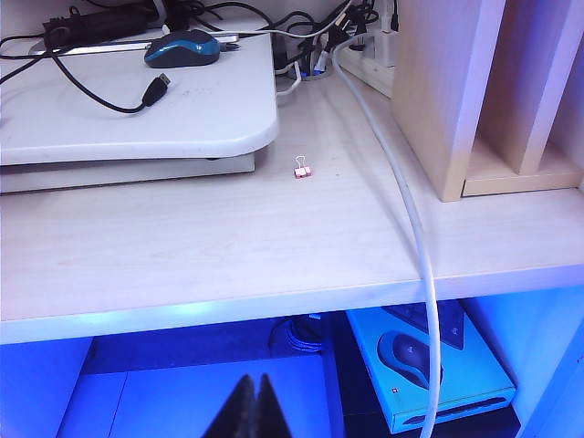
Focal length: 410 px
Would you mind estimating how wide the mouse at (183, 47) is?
about 42 mm
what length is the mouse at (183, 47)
about 91 mm
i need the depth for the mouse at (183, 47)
about 511 mm
